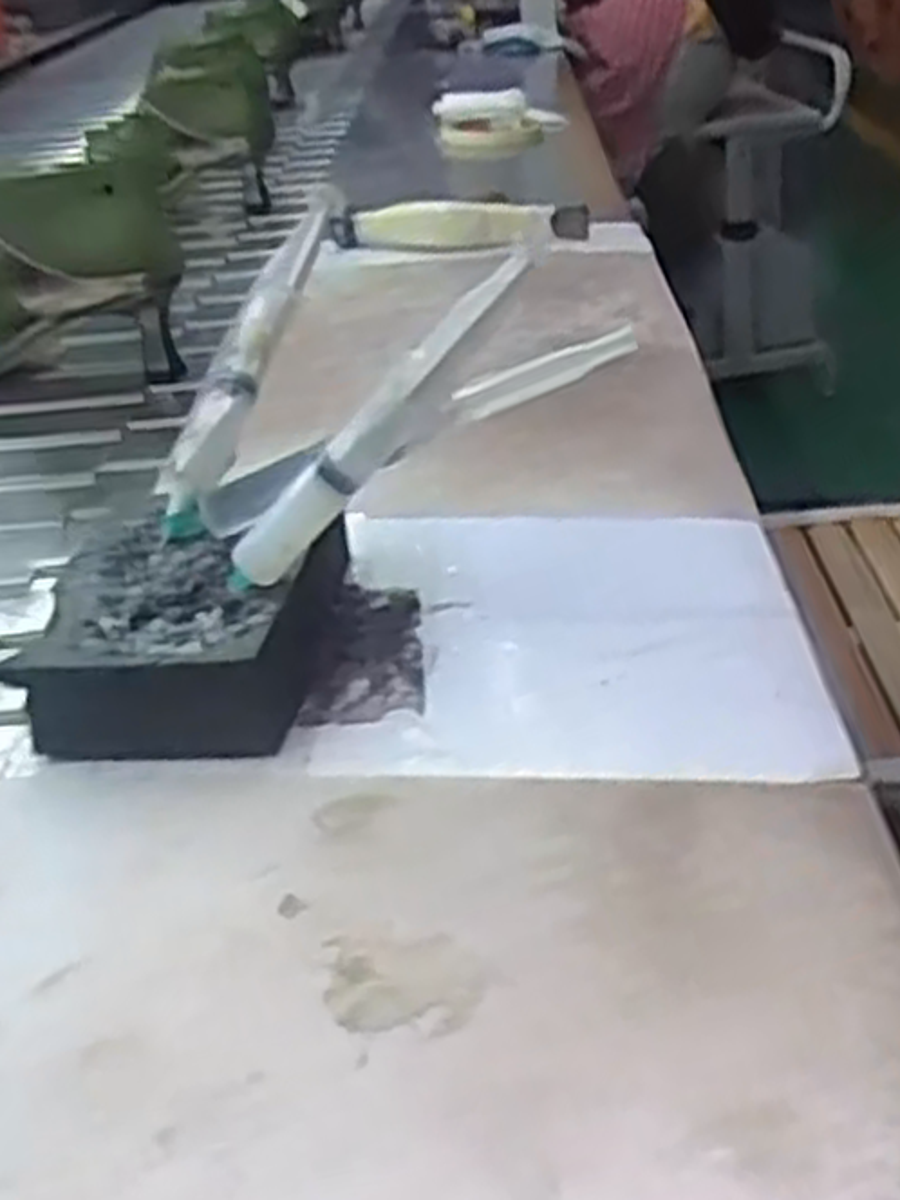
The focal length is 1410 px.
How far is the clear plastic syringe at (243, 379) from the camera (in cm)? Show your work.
Opposite edges: (321, 188), (167, 536)
Actual size ~ 13.6 cm
Size in the image = sqrt((321 - 167)**2 + (536 - 188)**2) = 381 px
Depth = focal length * actual size / size in the image = 1410 * 13.6 / 381 = 50.3 cm
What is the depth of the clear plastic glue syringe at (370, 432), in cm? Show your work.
Opposite edges: (547, 238), (242, 583)
Actual size ~ 13.3 cm
Size in the image = sqrt((547 - 242)**2 + (583 - 238)**2) = 460 px
Depth = focal length * actual size / size in the image = 1410 * 13.3 / 460 = 40.8 cm
